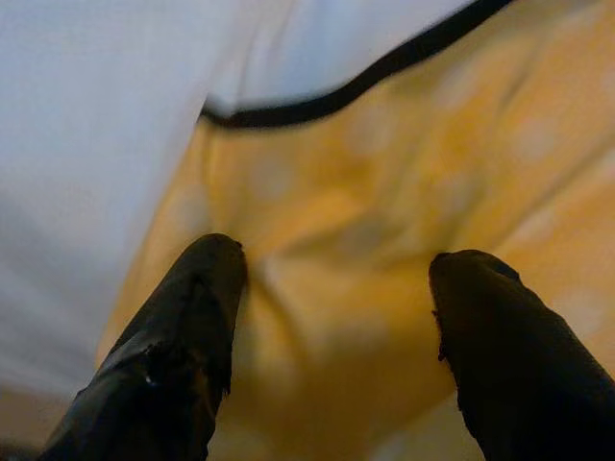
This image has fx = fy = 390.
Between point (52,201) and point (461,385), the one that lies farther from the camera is point (52,201).
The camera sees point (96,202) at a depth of 111 mm.
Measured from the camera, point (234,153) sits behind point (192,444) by 40 mm.
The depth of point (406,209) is 97 mm.
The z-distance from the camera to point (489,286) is 79 mm.
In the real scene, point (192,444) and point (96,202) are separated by 76 mm, point to point.
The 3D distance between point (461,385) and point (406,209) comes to 41 mm.
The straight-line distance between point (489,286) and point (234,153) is 68 mm.
